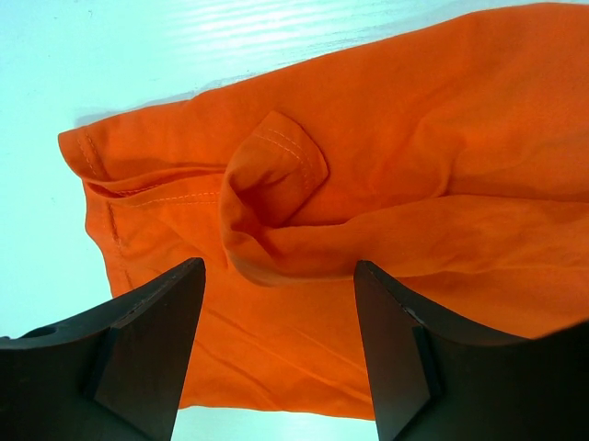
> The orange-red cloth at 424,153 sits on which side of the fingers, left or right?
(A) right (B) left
(A)
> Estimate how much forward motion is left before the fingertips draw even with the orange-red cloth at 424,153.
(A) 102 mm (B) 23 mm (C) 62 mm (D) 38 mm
(C)
